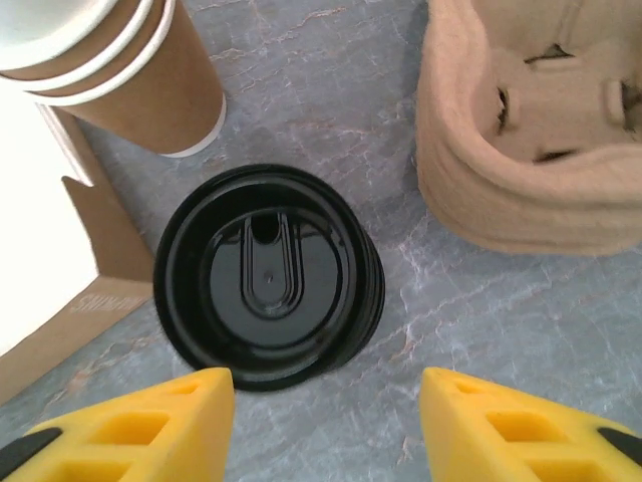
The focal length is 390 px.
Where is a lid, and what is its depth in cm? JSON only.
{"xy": [268, 276], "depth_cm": 17.3}
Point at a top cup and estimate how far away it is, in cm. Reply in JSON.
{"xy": [38, 29], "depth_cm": 12.5}
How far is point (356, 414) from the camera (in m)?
0.21
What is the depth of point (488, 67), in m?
0.13
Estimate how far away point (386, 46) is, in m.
0.24
